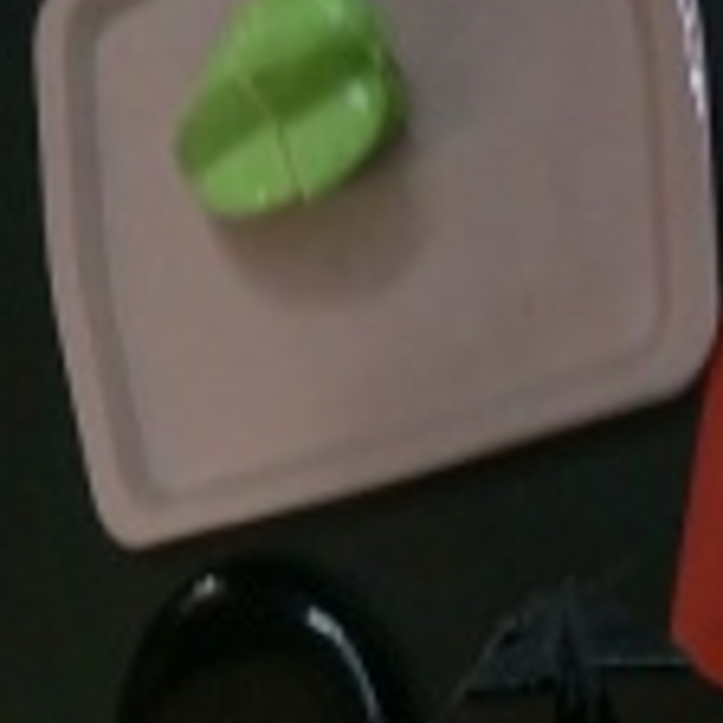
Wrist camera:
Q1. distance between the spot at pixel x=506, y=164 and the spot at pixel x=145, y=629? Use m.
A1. 0.170

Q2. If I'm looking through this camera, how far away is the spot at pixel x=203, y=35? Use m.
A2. 0.373

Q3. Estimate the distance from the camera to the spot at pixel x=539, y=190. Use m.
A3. 0.313

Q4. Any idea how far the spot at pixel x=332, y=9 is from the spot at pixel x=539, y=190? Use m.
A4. 0.073

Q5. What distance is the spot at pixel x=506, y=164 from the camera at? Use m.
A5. 0.319

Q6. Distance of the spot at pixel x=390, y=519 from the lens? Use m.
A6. 0.325

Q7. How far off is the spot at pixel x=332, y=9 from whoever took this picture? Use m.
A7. 0.316

